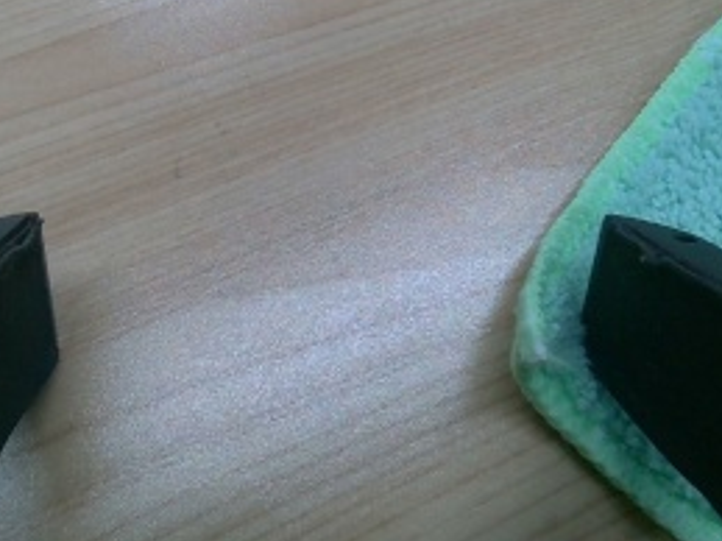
### Depth comparison between the point at <458, 177> and the point at <695, 333>: which is farther? Tell me briefly.
My answer is the point at <458, 177>.

### From the camera, how far is the point at <388, 400>? Roughly is fine. Tell me briefly.
It's 0.10 meters away.

### Given 0.25 meters, is the point at <132, 252> nearer the camera than that? (yes/no)
yes

